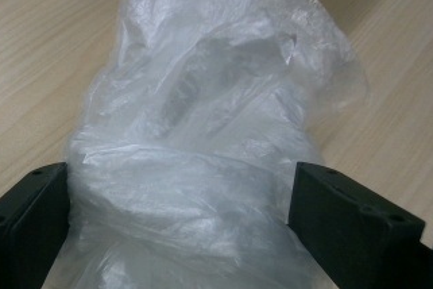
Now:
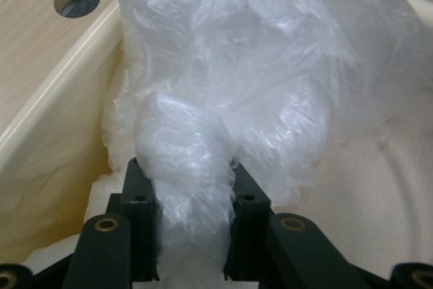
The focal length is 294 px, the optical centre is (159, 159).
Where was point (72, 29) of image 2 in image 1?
out of view
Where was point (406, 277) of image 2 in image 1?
on the gripper
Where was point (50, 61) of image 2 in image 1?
out of view
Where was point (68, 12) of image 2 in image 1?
out of view
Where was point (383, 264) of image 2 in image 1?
out of view
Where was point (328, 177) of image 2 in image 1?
out of view
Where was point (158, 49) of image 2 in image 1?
out of view
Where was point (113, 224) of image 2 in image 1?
on the gripper
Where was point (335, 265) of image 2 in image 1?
on the gripper
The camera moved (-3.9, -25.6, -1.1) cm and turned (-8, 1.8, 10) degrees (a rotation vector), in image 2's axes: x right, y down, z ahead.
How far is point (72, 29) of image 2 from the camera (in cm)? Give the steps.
In image 1: out of view, so can't triangulate
Depth ≈ 29.4 cm
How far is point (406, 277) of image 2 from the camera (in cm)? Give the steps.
In image 1: it moves with the camera, so can't triangulate
Depth ≈ 5.8 cm
